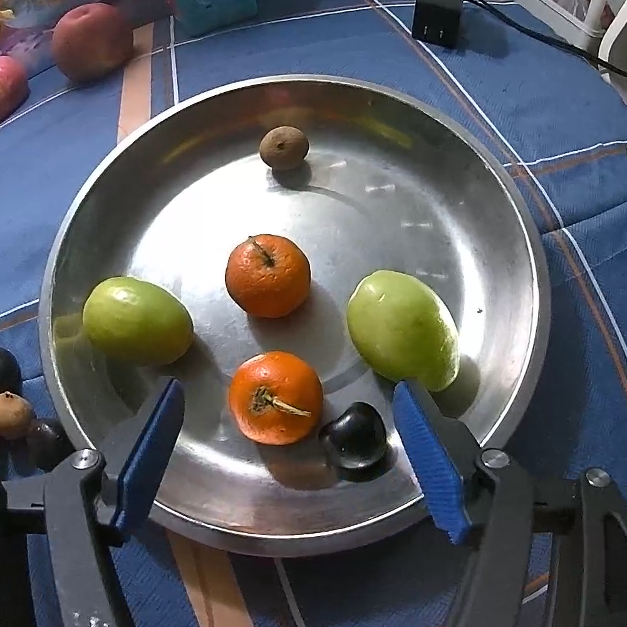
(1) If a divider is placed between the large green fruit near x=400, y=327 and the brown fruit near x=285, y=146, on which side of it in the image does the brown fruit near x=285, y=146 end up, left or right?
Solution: left
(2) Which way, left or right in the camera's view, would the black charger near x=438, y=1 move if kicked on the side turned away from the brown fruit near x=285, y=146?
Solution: left
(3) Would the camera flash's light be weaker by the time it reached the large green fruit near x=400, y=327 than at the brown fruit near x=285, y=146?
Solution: no
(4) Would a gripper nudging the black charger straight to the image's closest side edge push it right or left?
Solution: right
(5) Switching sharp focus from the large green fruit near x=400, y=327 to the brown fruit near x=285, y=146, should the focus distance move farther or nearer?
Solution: farther
